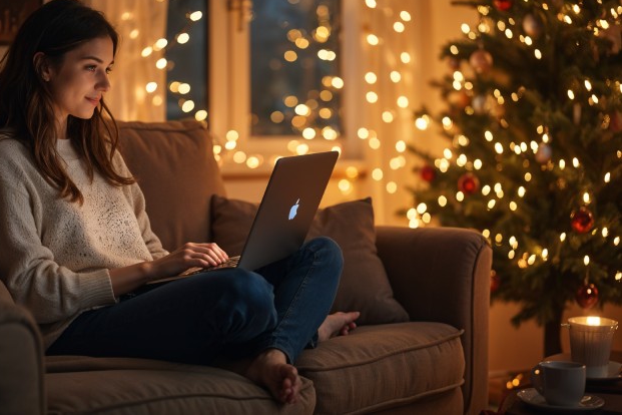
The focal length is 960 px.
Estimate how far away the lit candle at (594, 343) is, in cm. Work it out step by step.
Opposite edges: (591, 315), (591, 378)
Real size ≈ 13.4 cm
Size in pixels = 378 − 315 = 63 px
Distance = focal length × real size / size in pixels = 960 × 13.4 / 63 = 204.2 cm
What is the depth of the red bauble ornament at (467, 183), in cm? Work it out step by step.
Opposite edges: (457, 183), (479, 183)
Real size ≈ 7.1 cm
Size in pixels = 479 − 457 = 22 px
Distance = focal length × real size / size in pixels = 960 × 7.1 / 22 = 309.8 cm
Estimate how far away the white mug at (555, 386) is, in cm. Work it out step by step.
Opposite edges: (532, 383), (585, 383)
Real size ≈ 10.0 cm
Size in pixels = 585 − 532 = 53 px
Distance = focal length × real size / size in pixels = 960 × 10.0 / 53 = 181.1 cm
